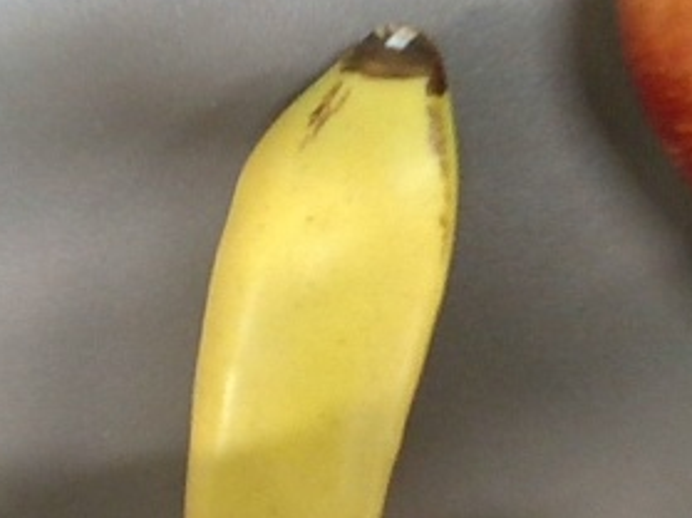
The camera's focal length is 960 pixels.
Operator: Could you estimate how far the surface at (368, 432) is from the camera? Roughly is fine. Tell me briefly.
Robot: 15 cm or so.
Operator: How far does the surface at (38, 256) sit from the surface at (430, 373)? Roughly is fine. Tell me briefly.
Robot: Estimated: 8 cm.
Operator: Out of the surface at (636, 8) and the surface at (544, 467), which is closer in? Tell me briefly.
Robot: The surface at (636, 8), it seems.
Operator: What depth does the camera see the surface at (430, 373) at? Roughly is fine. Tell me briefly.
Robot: Maybe 18 cm.
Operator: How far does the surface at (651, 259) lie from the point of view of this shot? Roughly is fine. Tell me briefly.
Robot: Estimated at 18 cm.
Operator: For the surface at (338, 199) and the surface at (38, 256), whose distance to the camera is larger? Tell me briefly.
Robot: Probably the surface at (38, 256).
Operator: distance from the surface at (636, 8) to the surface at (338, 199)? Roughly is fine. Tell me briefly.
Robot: 5 cm or so.
